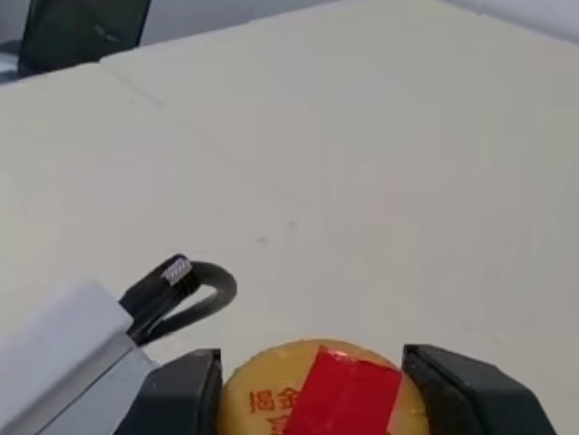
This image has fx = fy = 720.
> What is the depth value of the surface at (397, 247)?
44.1 centimetres.
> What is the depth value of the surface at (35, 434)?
12.3 centimetres.
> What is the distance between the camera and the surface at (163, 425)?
7.1 centimetres.
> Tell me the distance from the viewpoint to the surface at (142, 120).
59.2 centimetres.
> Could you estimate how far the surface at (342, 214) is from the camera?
47.1 centimetres.
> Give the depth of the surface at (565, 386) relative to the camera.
34.0 centimetres.
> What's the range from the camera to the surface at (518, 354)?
35.9 centimetres.
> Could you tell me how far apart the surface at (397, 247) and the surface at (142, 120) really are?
25.9 centimetres.
